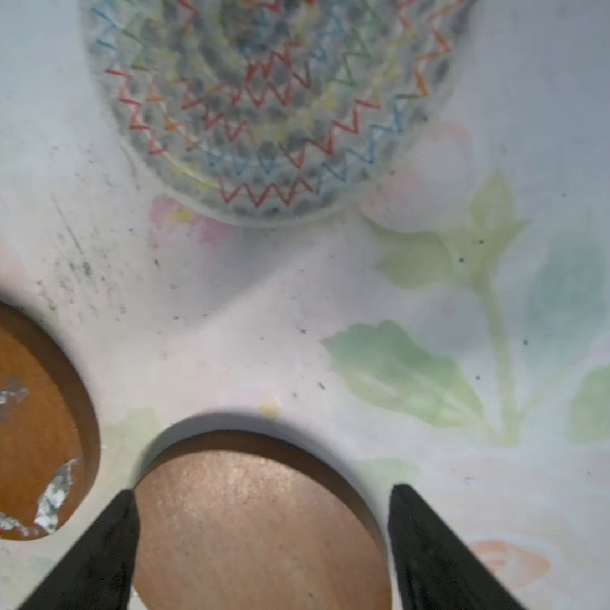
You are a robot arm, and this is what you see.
Prompt: i need the depth for the plain disc at (255,539)
(in m)
Response: 0.140 m

Prompt: Follow the gripper's pointing line: does it get within 0.04 m of the plain disc at (255,539)? Return a boolean.
Response: False

